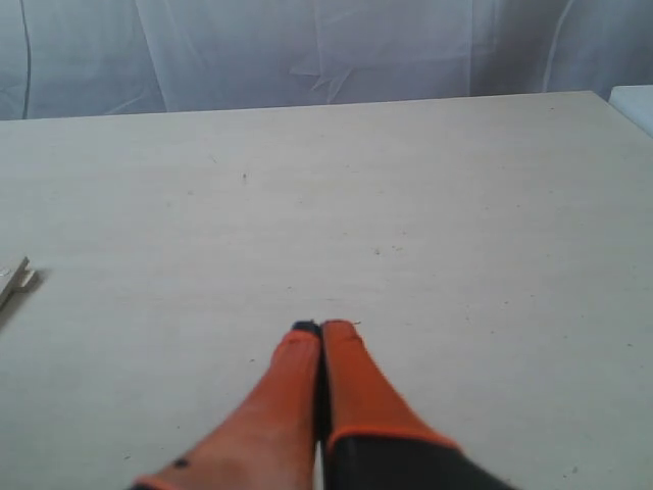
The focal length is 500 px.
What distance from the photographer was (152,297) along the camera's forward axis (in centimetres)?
38.6

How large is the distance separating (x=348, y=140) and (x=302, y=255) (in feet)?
0.679

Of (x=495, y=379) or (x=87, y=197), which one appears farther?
(x=87, y=197)

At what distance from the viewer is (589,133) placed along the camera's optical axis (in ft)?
1.858

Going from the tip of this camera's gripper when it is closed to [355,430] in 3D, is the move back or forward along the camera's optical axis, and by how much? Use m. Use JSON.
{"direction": "back", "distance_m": 0.047}

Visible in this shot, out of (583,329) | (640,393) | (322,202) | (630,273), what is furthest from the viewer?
(322,202)

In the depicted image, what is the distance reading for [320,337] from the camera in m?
0.106

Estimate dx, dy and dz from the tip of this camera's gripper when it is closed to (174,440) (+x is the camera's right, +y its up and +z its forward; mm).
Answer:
(-86, -93, 172)

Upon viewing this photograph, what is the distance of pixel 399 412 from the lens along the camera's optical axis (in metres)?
0.079

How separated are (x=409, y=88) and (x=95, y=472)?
2.108 feet

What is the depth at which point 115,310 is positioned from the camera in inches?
14.84

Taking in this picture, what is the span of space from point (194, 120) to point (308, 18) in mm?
223

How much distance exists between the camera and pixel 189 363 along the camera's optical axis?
33.5cm

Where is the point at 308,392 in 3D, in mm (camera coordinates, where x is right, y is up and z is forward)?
(-3, -28, 85)

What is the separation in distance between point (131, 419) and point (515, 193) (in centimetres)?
37.1

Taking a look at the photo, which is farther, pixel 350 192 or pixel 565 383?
pixel 350 192

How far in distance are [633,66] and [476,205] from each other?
0.462m

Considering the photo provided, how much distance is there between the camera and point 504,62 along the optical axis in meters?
0.737

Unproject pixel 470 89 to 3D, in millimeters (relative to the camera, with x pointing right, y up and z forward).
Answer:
(219, 202, 760)

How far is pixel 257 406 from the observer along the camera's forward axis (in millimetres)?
79

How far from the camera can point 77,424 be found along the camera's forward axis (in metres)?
0.303

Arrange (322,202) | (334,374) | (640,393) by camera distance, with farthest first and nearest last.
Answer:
1. (322,202)
2. (640,393)
3. (334,374)

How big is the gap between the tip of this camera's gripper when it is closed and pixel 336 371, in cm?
2.9

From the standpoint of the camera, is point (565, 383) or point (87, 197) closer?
point (565, 383)

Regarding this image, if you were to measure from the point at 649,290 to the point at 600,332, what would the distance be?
6.3 cm

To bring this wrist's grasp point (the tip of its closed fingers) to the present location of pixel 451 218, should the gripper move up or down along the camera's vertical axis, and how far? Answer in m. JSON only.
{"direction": "up", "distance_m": 0.036}

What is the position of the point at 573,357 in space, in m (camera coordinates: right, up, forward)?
(0.160, -0.086, 0.326)
